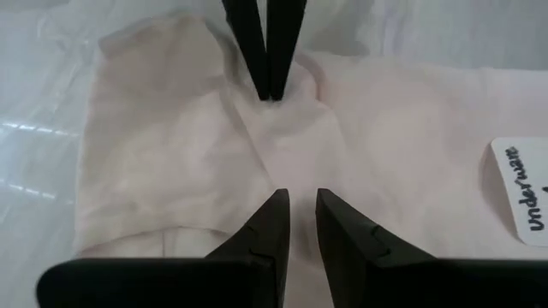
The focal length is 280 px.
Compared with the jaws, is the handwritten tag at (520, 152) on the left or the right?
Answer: Easy: right.
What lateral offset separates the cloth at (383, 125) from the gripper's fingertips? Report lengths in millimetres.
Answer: Something like 44 millimeters right.
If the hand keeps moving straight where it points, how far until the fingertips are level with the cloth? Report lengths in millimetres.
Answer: Close to 42 millimeters.
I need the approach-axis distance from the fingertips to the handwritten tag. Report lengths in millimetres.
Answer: Close to 26 millimeters.
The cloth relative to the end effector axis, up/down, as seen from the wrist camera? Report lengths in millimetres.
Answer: Approximately 20 millimeters up.
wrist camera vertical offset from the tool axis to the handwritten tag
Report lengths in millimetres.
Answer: Go 11 millimeters up.
